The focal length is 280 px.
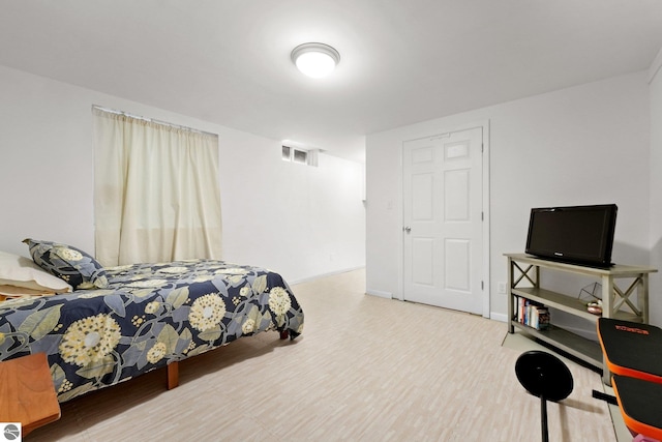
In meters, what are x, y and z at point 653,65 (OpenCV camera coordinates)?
(2.52, -1.21, 2.20)

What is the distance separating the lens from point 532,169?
286 cm

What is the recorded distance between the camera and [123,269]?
256 centimetres

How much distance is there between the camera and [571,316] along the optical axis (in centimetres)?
260

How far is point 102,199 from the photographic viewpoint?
2.80 m

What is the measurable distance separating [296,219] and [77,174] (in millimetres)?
2810

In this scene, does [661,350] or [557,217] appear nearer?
[661,350]

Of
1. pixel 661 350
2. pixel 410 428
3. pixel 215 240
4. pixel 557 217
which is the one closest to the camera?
pixel 661 350

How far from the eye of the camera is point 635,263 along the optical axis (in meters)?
2.33

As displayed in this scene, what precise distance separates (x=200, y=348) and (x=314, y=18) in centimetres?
232

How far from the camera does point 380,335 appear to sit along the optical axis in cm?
265

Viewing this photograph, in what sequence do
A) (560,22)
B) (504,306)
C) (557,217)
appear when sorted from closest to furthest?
1. (560,22)
2. (557,217)
3. (504,306)

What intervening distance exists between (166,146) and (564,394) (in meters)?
4.06

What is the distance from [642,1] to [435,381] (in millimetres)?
2598

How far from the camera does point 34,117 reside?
2.45 meters

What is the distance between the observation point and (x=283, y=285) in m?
2.53

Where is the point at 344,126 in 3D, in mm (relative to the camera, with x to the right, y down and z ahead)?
(189, -1273, 3811)

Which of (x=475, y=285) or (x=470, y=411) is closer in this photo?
(x=470, y=411)

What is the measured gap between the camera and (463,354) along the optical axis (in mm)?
2285

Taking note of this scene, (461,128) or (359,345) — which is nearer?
(359,345)

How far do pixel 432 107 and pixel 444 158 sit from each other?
2.11 ft

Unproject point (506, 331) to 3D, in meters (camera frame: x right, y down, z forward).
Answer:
(1.70, 1.07, 2.73)

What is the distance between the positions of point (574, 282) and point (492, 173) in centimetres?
128
